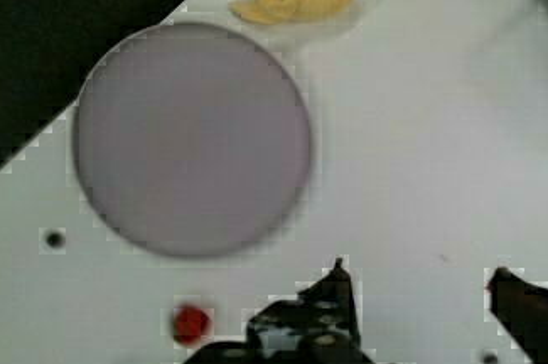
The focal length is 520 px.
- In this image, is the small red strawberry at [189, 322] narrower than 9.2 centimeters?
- Yep
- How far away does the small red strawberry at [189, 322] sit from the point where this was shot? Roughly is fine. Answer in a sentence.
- From the lens, the small red strawberry at [189, 322] is about 56 centimeters away.
